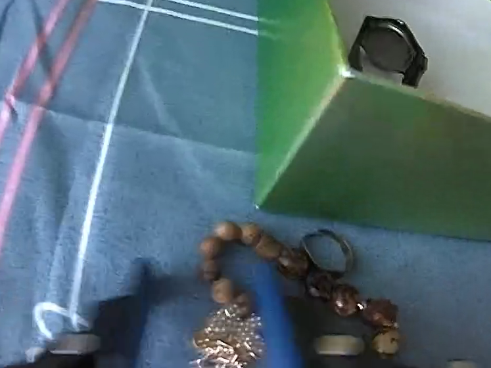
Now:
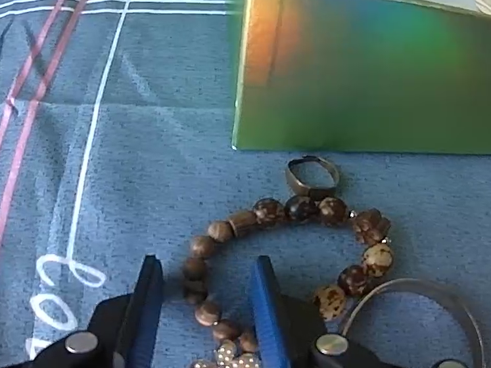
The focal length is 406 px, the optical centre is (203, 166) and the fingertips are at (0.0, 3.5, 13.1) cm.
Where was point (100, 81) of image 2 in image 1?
[114, 94]
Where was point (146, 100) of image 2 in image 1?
[164, 128]
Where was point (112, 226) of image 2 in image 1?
[121, 280]
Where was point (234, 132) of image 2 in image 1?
[261, 193]
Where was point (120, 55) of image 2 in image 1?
[139, 64]
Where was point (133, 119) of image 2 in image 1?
[149, 150]
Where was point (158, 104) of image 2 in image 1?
[178, 134]
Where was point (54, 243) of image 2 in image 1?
[56, 290]
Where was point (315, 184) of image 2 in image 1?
[328, 266]
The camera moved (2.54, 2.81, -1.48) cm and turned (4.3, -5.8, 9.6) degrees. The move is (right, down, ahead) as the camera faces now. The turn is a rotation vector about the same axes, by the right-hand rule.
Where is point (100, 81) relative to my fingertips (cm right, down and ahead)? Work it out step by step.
Same point in image 1: (114, 94)
Lens distortion: small
Without the rotation = (114, 94) rotated by (-4.3, 5.8, -9.6) degrees = (149, 138)
Disparity in y = 138 − 81 = 57 px
Pixels from centre = 138 − 166 = -28 px
Depth = (focal length × move down − pixels from centre × move ahead) ÷ disparity = (406 × 2.81 − (-28) × (-1.48)) ÷ 57 = (1140.86 − 41.44) ÷ 57 = 1099.42 ÷ 57 = 19.3 cm
Right of the camera ≈ -5.1 cm
Down from the camera ≈ -4.2 cm
From the fingertips = (right, down, depth) − fingertips = (-5.1, -4.2, 19.3) − (0.0, 3.5, 13.1) = (-5.1, -7.7, 6.2) cm
Between the fingers? no
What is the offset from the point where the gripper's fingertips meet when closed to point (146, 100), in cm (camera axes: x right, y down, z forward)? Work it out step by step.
Same point in image 1: (164, 128)
Lens distortion: small
Without the rotation = (164, 128) rotated by (-4.3, 5.8, -9.6) degrees = (202, 162)
Disparity in y = 162 − 100 = 62 px
Pixels from centre = 162 − 166 = -4 px
Depth = (focal length × move down − pixels from centre × move ahead) ÷ disparity = (406 × 2.81 − (-4) × (-1.48)) ÷ 62 = (1140.86 − 5.92) ÷ 62 = 1134.94 ÷ 62 = 18.3 cm
Right of the camera = (x − centre x) × depth ÷ focal length = (146 − 203) × 18.3 ÷ 406 = -2.6 cm
Down from the camera = (y − centre y) × depth ÷ focal length = (100 − 166) × 18.3 ÷ 406 = -3.0 cm
From the fingertips = (right, down, depth) − fingertips = (-2.6, -3.0, 18.3) − (0.0, 3.5, 13.1) = (-2.6, -6.5, 5.2) cm
Between the fingers? no
